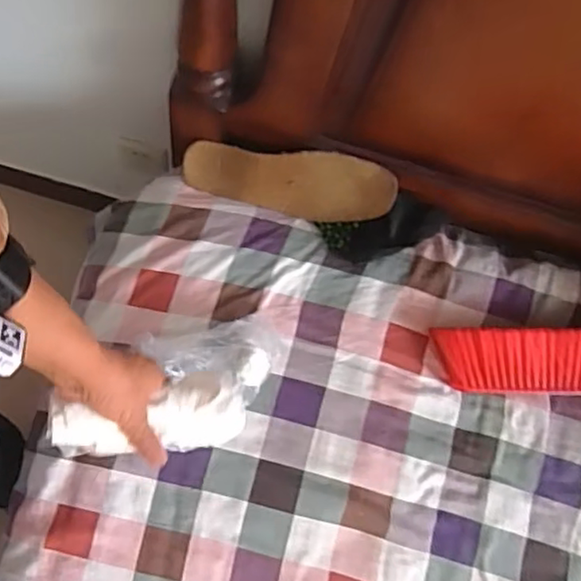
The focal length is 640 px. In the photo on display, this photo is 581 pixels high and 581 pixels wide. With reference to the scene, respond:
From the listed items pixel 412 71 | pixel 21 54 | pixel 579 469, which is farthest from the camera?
pixel 21 54

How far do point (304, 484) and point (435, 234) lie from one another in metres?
0.342

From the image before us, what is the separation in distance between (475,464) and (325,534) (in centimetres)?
18.8

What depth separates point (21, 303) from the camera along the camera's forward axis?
0.424 meters

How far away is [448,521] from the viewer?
738mm

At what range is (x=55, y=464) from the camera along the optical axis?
69.3 cm

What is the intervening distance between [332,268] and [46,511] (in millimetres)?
434

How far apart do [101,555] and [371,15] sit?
60.6 centimetres

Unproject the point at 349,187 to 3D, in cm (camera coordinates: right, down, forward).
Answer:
(6.3, -12.5, 77.9)

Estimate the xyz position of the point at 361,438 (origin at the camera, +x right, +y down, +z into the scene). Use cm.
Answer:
(7.2, 16.5, 74.1)

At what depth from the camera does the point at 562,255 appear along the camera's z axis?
84.0 centimetres

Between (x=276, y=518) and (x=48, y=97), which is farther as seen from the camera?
(x=48, y=97)

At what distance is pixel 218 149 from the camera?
783 millimetres

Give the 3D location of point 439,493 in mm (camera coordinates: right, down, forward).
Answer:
(157, 223, 740)

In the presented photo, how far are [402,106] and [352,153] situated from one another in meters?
0.104

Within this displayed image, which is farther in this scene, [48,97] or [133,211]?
[48,97]

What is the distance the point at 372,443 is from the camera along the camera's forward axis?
742 millimetres

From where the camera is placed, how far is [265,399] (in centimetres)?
73.0

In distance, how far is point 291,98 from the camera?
70.3cm

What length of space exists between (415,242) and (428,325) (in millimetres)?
102

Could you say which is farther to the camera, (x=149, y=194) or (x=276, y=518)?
(x=149, y=194)

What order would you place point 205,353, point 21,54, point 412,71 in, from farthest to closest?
point 21,54, point 205,353, point 412,71

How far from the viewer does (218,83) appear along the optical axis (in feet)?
2.293
